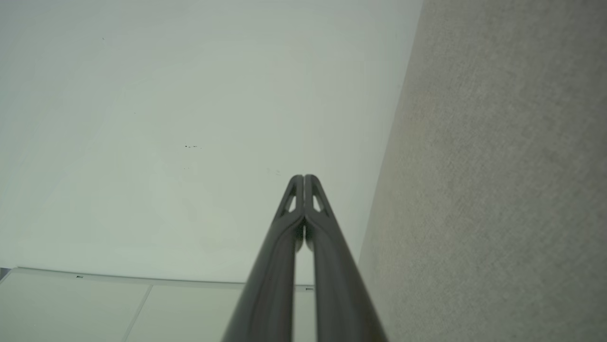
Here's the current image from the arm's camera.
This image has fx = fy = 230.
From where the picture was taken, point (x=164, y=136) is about 0.65 m away.
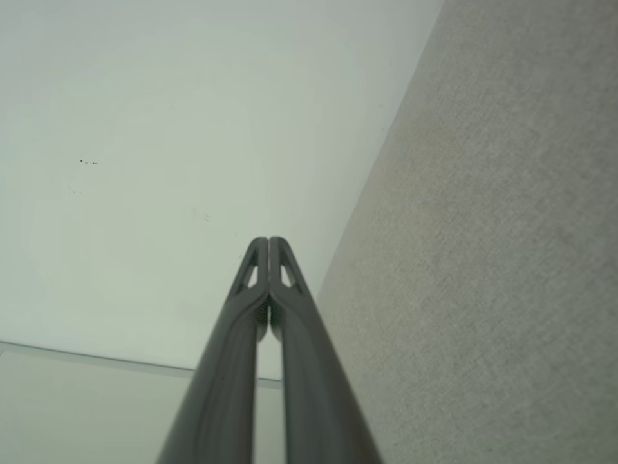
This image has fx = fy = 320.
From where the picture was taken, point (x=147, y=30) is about 0.46 m away.
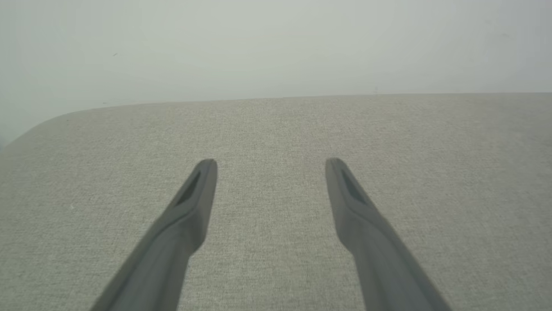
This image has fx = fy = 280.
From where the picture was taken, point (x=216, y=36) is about 0.57 m away.
